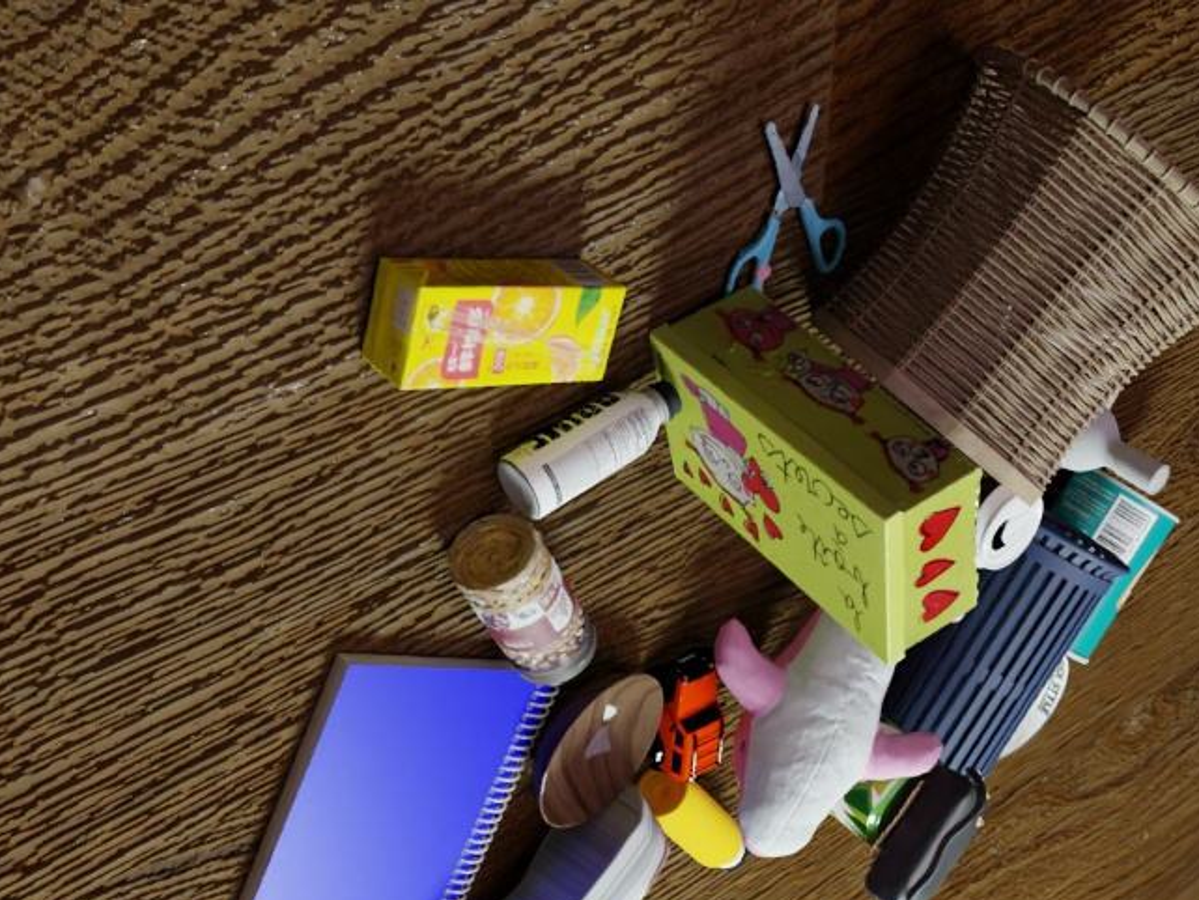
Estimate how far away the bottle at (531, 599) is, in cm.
101.6
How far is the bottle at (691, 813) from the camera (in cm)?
130.4
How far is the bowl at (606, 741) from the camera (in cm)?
114.7
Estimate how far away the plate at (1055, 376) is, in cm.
134.8
